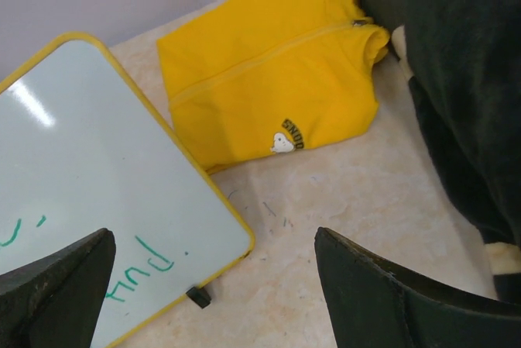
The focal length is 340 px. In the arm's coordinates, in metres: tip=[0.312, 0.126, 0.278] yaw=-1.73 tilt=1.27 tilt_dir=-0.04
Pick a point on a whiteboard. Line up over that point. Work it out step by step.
Whiteboard: pixel (58, 163)
Where the gripper would land: (298, 288)
Gap right in the image ~ -0.174 m
Gap up in the image ~ 0.093 m
Image right, in the arm's axes = (cos(yaw), sin(yaw)) = (cos(-1.73), sin(-1.73)) = (-0.159, -0.987)
Image up, in the arm's axes = (-sin(yaw), cos(yaw)) = (0.987, -0.159)
Move = gap right * image right + gap up * image up = -0.174 * (-0.159, -0.987) + 0.093 * (0.987, -0.159) = (0.119, 0.157) m
New position = tip + move = (0.312, 0.126) + (0.119, 0.157) = (0.431, 0.283) m
Length of the move = sqrt(0.119**2 + 0.157**2) = 0.197 m
Lined up before the move (within 0.02 m)? 0.197 >= 0.02, so no
